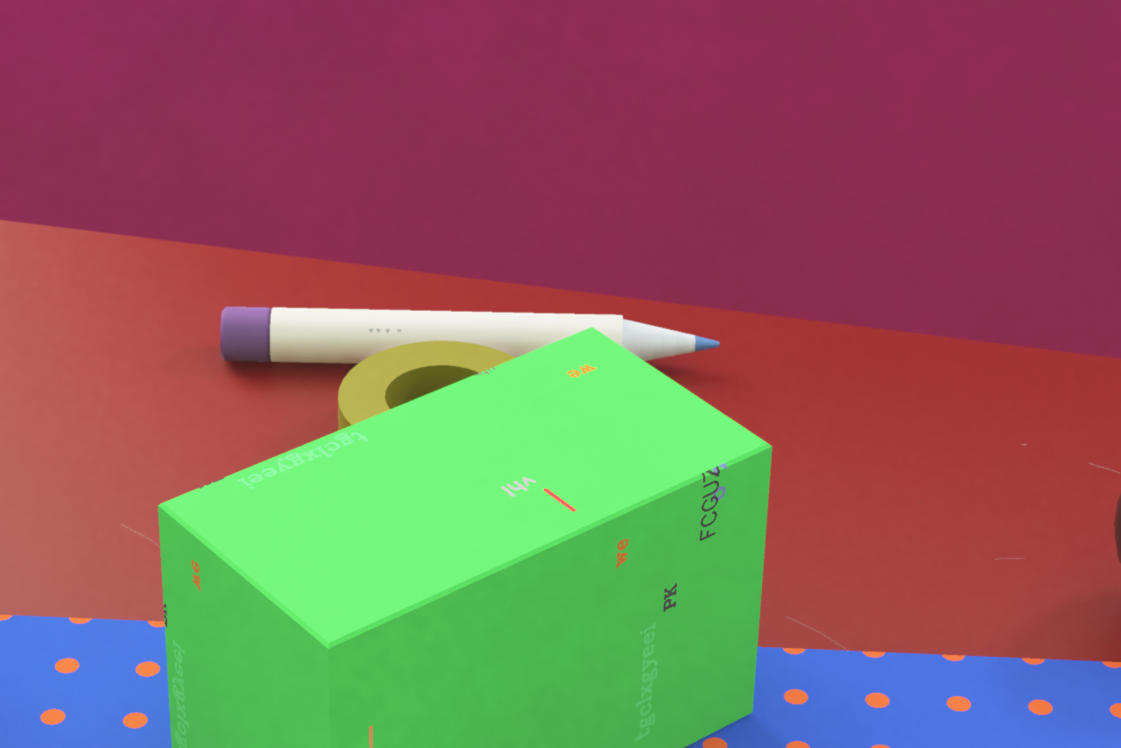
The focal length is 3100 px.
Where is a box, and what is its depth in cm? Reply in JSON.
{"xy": [478, 571], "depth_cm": 68.8}
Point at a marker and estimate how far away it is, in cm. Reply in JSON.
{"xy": [412, 327], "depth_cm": 90.7}
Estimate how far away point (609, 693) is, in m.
0.74
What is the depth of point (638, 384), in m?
0.75
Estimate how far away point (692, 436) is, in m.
0.73
